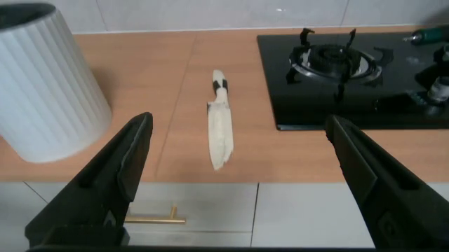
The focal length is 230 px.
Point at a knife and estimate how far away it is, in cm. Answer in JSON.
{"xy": [220, 125], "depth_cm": 40.5}
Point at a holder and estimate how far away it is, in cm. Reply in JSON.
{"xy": [48, 83], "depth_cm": 30.7}
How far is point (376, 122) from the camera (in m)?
0.415
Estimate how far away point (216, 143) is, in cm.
38.0
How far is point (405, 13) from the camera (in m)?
0.766
